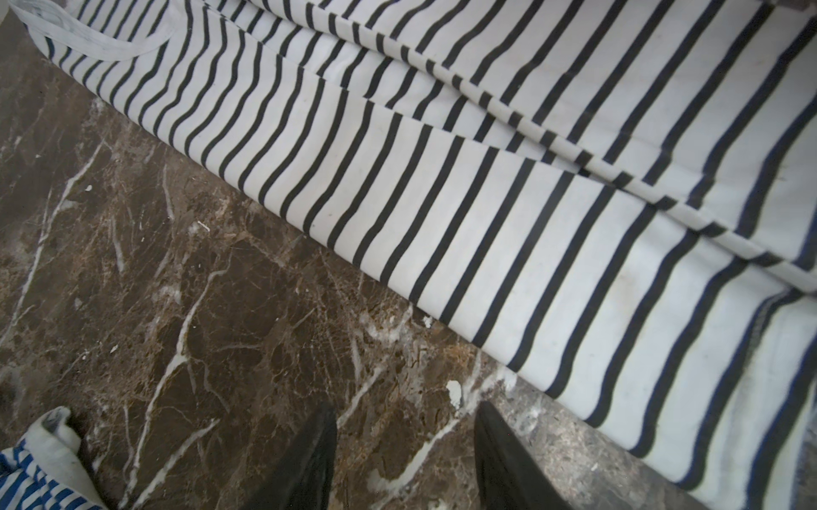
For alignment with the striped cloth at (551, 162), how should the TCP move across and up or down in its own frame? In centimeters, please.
right 7.5, up 6.1
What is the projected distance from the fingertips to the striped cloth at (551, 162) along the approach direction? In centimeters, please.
8.9
